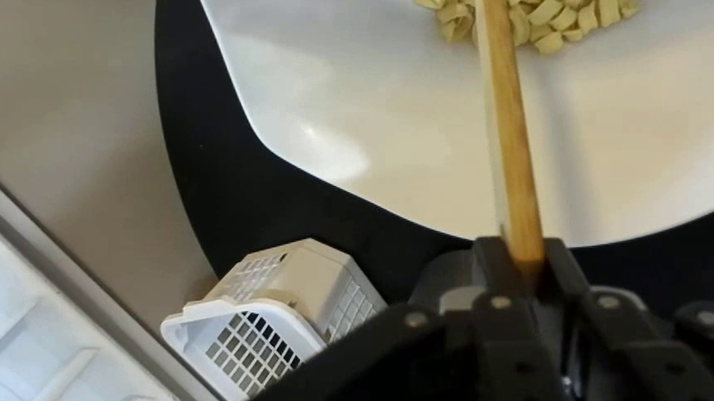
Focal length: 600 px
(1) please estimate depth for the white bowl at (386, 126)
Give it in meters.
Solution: The white bowl at (386, 126) sits about 0.36m away.
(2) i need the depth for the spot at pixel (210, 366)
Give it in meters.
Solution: Close to 0.66m.
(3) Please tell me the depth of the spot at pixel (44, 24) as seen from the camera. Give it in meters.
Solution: The spot at pixel (44, 24) sits about 0.68m away.
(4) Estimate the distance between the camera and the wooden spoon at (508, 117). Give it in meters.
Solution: I'd estimate 0.17m.
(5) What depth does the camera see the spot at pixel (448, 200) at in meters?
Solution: I'd estimate 0.34m.
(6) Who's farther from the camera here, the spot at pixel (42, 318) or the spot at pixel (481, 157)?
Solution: It would be the spot at pixel (42, 318).
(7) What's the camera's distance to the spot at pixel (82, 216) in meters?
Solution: Maybe 0.68m.
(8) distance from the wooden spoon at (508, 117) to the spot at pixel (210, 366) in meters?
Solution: Best guess: 0.56m.
